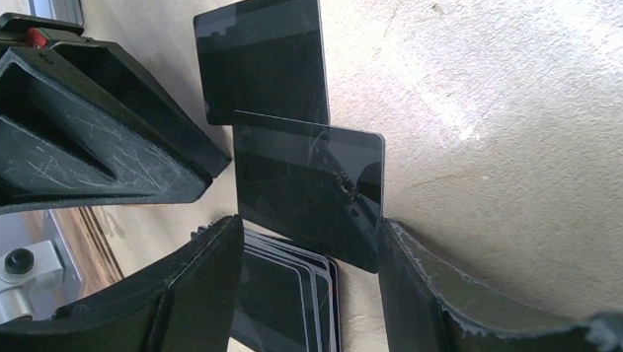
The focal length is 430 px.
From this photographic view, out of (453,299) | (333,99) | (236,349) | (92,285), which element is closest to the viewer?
(453,299)

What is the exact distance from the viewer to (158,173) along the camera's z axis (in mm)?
170

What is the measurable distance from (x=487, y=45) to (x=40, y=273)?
1.503ft

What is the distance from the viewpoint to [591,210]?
0.102 m

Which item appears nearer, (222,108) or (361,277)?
(361,277)

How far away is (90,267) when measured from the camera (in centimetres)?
38.9

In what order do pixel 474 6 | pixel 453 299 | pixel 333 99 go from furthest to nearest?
1. pixel 333 99
2. pixel 474 6
3. pixel 453 299

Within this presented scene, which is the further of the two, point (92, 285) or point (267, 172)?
point (92, 285)

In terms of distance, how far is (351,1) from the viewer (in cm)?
13.9

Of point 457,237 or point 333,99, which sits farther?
point 333,99

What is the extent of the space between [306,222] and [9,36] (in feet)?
0.440

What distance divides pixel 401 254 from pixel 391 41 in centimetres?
6.7

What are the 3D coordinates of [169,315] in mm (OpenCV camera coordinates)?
(-25, 24, 77)

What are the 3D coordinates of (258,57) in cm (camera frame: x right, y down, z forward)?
(-2.2, -5.0, 17.8)

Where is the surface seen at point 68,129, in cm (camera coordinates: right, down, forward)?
(-9.4, -1.8, 16.6)

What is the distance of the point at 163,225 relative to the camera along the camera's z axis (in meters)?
0.289

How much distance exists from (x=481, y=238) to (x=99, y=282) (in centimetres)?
35.4

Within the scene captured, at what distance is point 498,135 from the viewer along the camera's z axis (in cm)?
11.5

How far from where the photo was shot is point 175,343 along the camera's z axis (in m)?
0.079

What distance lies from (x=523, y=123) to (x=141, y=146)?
13.5cm

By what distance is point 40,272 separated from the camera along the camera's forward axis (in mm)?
424

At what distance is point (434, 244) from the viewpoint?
0.138m

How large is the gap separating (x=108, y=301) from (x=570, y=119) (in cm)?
11.0
